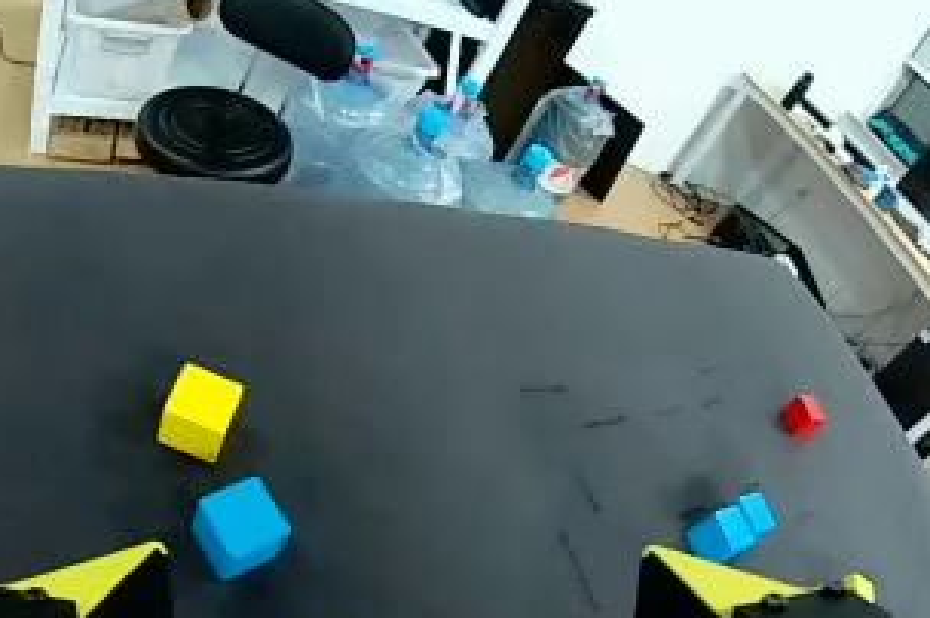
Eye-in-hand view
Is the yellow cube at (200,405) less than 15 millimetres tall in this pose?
no
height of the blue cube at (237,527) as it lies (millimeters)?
29 millimetres
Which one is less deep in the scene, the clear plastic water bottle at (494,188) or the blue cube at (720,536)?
the blue cube
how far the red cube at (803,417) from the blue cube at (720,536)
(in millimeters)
238 millimetres
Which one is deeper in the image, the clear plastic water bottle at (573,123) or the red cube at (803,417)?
the clear plastic water bottle
